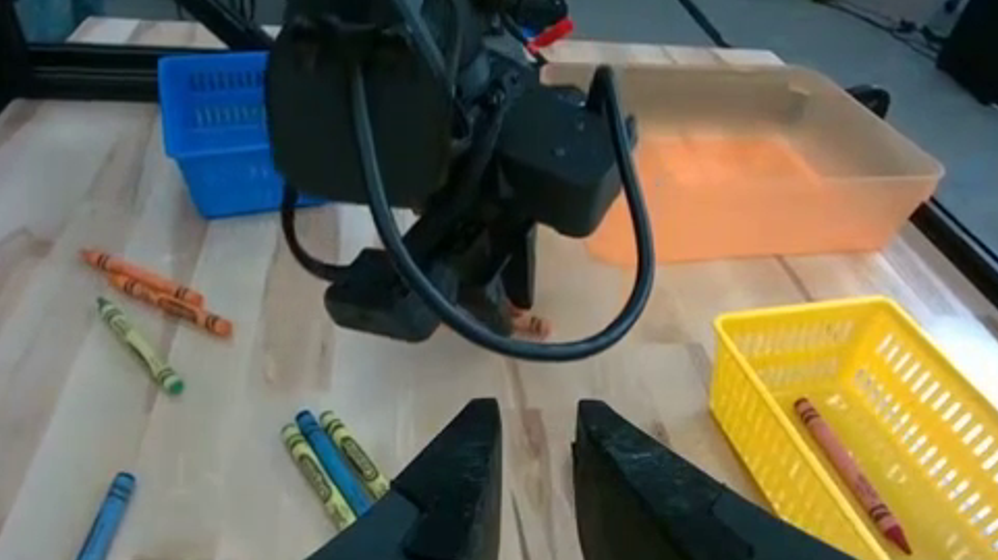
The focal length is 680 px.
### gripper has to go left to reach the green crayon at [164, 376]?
yes

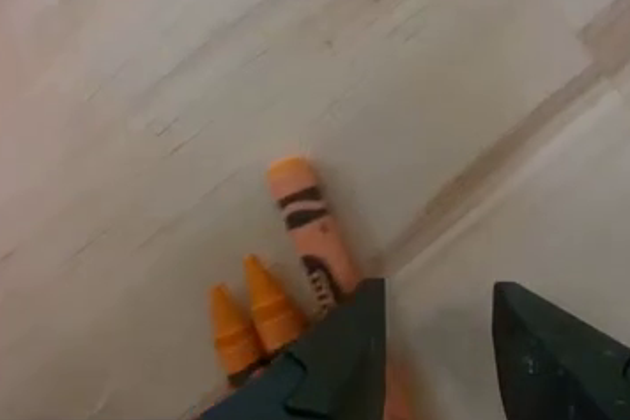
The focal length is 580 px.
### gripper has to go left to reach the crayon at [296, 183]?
yes

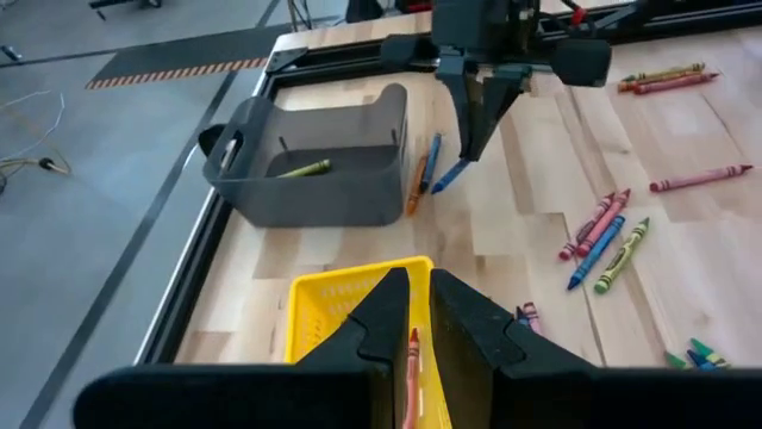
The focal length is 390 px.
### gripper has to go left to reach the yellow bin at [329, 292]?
yes

